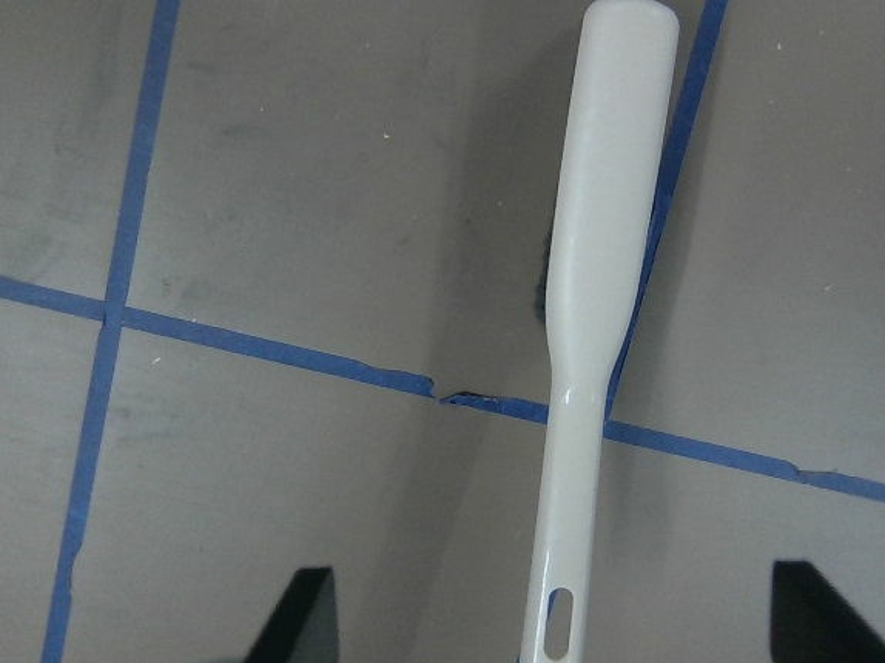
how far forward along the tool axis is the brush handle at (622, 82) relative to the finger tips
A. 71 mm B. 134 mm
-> B
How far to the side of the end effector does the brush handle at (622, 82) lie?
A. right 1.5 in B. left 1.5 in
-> A
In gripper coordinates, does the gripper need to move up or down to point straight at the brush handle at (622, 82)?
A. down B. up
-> B
